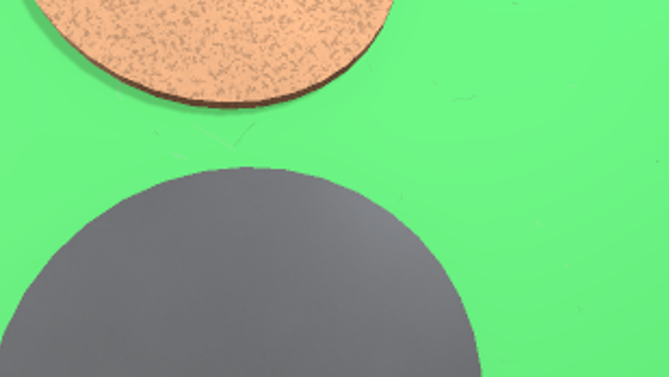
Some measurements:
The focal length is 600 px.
Point (x=462, y=87) lies at roughly 16.1 cm from the camera.
Point (x=163, y=293) lies at a distance from point (x=176, y=11) of about 6.7 cm.
The distance between the lens and point (x=163, y=293) is 13.4 cm.
The 3D distance between point (x=462, y=87) and point (x=310, y=323) comes to 7.5 cm.
From the lens, point (x=310, y=323) is about 13.5 cm away.
The straight-line distance between point (x=57, y=323) and point (x=174, y=18) is 7.4 cm.
From where the picture was taken, point (x=57, y=323) is about 13.1 cm away.
From where the picture was taken, point (x=176, y=11) is about 15.5 cm away.
